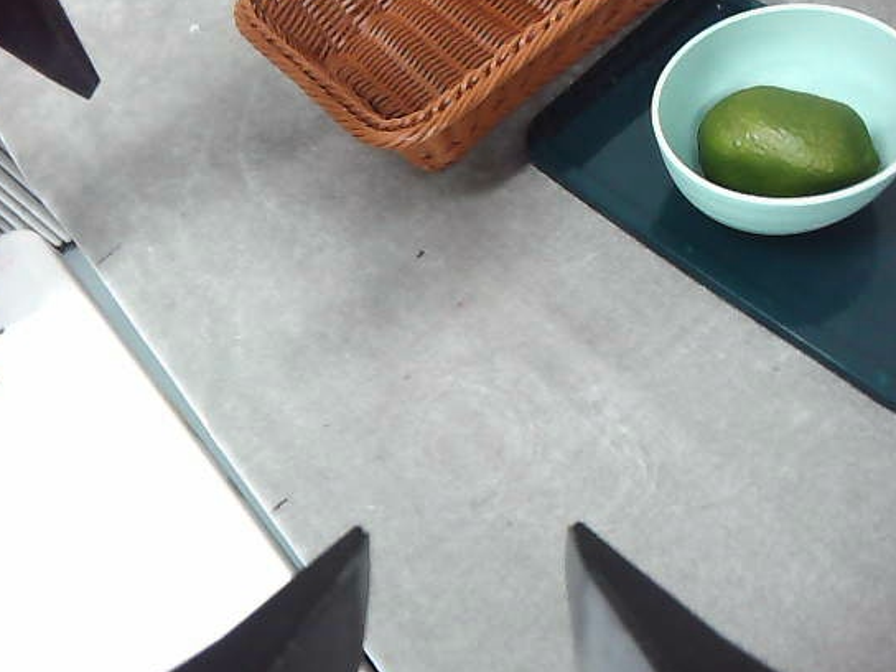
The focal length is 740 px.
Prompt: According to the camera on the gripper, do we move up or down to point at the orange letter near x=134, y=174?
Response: not found

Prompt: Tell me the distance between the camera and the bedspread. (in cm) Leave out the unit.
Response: no bedspread visible

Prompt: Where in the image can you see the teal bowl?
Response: x=814, y=48

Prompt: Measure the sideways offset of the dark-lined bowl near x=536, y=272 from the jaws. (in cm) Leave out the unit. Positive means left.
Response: no dark-lined bowl visible

